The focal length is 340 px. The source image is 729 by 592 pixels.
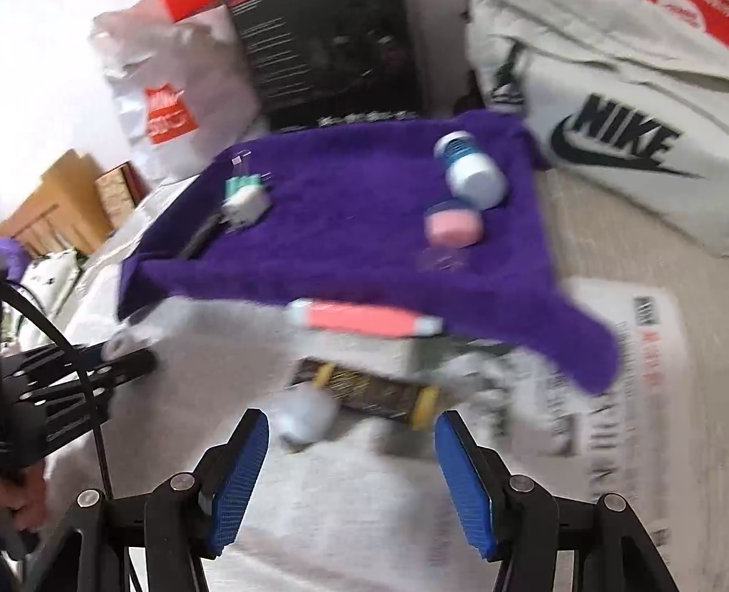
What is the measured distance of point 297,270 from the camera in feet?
0.617

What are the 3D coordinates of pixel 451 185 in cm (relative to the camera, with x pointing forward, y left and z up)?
(26.6, -7.2, 9.3)

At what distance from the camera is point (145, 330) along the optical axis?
243 millimetres

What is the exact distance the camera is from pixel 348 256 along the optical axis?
0.235m

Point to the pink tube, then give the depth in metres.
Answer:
[362, 319], 0.187 metres

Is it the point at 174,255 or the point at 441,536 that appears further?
the point at 174,255

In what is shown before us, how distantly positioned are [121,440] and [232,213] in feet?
0.687

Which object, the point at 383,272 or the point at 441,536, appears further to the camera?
the point at 383,272

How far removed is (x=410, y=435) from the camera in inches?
5.98

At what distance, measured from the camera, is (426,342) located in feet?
0.603

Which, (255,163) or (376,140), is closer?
(376,140)

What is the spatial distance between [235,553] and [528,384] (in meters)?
0.171

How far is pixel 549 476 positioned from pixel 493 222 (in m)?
0.172

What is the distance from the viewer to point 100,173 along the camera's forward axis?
0.682 metres

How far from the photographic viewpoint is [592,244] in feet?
0.676

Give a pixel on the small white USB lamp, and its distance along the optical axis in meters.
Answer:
(303, 415), 0.149 meters

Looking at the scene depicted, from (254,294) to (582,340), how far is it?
196mm

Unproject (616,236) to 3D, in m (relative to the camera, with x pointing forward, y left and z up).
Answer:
(0.207, -0.195, 0.052)

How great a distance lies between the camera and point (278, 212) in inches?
11.63
